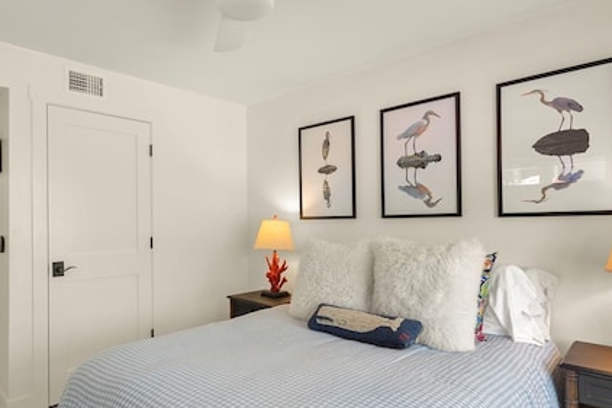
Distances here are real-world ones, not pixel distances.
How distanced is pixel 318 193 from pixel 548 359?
6.41 feet

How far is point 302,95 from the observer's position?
3.62 metres

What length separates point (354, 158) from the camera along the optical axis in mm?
3252

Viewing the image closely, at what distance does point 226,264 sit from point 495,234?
2.28 metres

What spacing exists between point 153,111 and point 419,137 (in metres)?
2.07

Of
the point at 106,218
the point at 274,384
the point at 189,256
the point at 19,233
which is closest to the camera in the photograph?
the point at 274,384

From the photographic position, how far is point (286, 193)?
3.71 metres

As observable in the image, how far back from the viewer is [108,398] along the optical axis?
56.4 inches

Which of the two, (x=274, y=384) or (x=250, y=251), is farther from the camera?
(x=250, y=251)

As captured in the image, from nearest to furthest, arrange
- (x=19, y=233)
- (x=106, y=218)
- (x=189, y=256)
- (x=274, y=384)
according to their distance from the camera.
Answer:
(x=274, y=384)
(x=19, y=233)
(x=106, y=218)
(x=189, y=256)

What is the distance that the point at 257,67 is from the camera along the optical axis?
3.13 metres

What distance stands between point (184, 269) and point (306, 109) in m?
1.73

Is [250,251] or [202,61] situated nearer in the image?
[202,61]

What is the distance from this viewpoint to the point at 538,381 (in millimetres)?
1798

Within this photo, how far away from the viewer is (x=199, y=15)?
91.8 inches

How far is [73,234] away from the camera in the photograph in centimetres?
276

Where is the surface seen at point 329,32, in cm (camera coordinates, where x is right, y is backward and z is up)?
(13, -265, 104)

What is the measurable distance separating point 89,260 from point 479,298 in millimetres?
2549

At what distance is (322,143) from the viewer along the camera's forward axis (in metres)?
3.45

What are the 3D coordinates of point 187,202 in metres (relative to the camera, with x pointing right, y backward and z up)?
(-1.05, -3.52, 0.01)

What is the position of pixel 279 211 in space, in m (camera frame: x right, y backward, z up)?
(-0.26, -3.76, -0.07)

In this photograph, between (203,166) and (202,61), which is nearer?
(202,61)

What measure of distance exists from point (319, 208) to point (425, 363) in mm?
1833
